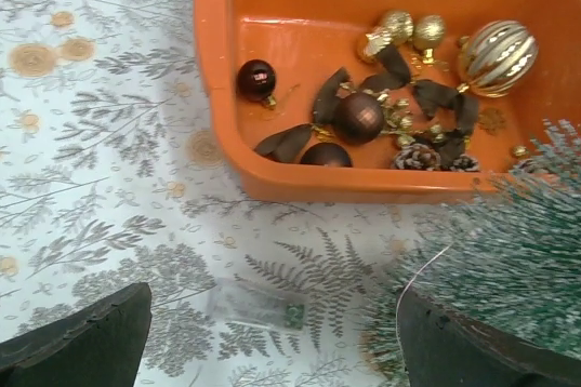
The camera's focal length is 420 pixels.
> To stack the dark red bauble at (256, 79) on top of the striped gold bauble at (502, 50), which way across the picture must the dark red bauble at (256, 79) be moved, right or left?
right
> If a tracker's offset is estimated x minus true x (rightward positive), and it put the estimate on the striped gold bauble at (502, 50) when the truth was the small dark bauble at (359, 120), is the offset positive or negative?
positive
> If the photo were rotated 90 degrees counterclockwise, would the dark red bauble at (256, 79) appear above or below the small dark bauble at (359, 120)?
below
